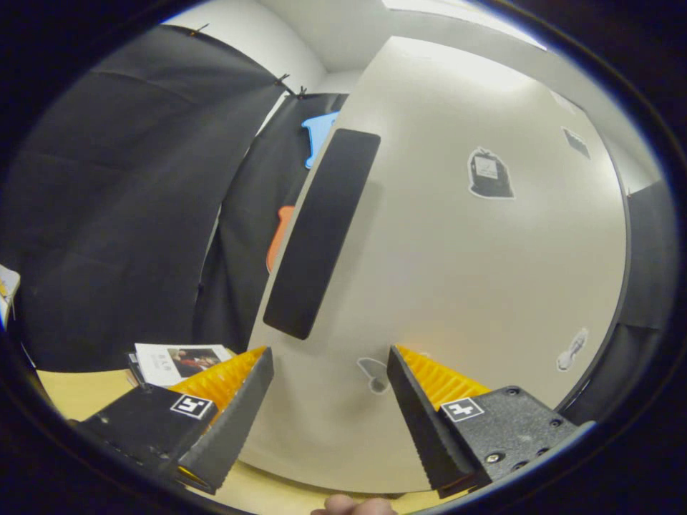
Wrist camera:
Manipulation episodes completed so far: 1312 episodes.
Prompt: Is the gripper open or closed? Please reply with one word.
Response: Open

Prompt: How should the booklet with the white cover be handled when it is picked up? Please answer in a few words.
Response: Gently, without bending its pages.

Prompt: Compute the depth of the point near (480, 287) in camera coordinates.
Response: 0.146 m

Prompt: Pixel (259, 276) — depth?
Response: 0.732 m

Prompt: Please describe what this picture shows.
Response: A fisheye view shows two gripper fingers with yellow ribbed inner parts in front of a large pale panel bearing a long black strip and several stickers, with black fabric hanging to the left.

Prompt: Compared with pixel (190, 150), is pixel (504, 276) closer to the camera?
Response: yes

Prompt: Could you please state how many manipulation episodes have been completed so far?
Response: A total of 1312 episodes have been completed so far.

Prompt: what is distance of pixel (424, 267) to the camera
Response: 0.154 m

